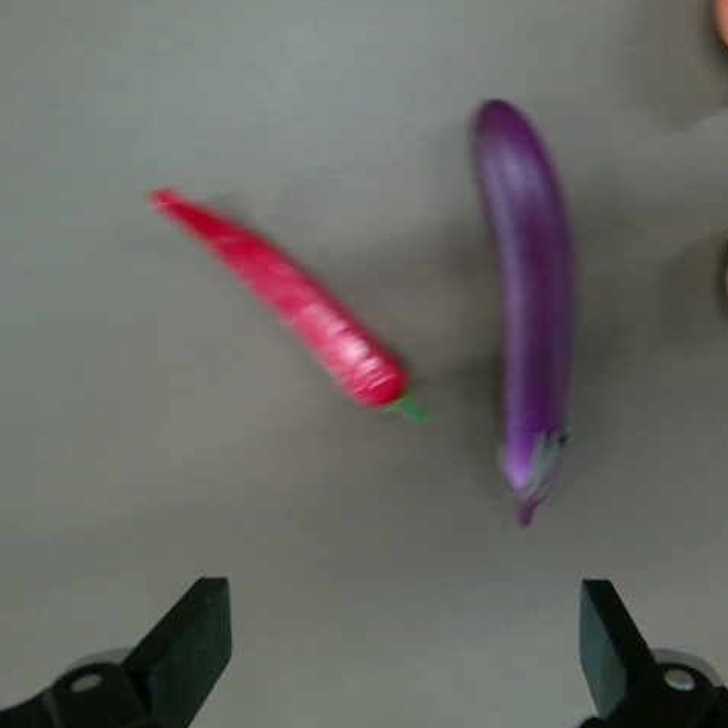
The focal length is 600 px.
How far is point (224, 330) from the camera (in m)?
0.344
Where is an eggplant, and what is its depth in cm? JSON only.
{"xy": [524, 301], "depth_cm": 31.5}
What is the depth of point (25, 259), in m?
0.325
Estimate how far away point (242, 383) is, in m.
0.356
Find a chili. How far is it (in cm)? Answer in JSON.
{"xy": [288, 301], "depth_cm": 32.3}
